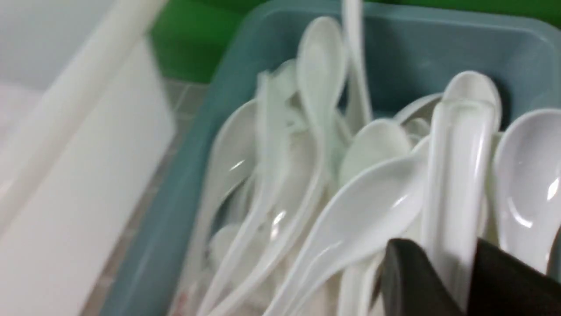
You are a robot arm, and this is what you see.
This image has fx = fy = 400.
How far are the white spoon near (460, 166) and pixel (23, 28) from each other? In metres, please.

Looks like 0.39 metres.

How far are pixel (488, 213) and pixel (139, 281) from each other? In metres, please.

Looks like 0.19 metres.

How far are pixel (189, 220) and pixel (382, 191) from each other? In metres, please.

Looks like 0.12 metres.

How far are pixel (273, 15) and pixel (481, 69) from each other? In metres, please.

Looks like 0.16 metres.

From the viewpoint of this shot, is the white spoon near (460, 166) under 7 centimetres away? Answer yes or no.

No

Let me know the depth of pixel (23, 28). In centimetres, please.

About 35 centimetres.

